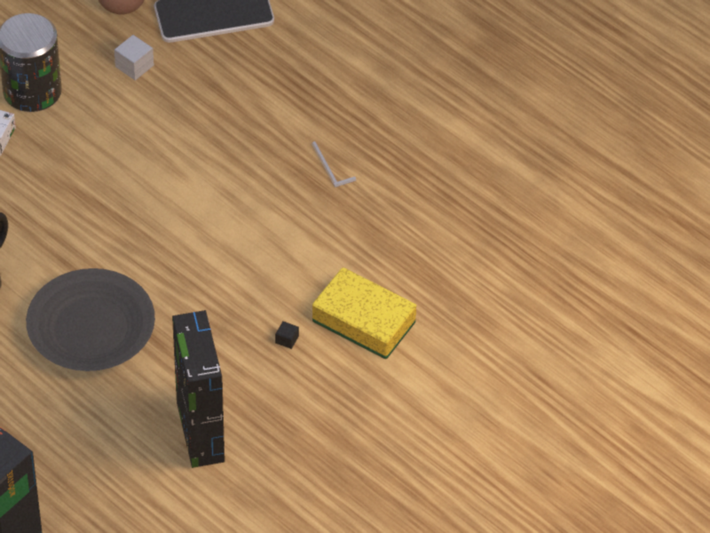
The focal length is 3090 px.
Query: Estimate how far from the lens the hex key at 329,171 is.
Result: 3.81 meters.
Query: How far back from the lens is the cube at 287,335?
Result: 3.63 meters.
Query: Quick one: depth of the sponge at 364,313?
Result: 3.64 meters.
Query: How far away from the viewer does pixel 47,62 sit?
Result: 3.80 meters.
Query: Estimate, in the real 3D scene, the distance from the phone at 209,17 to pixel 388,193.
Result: 0.36 meters.
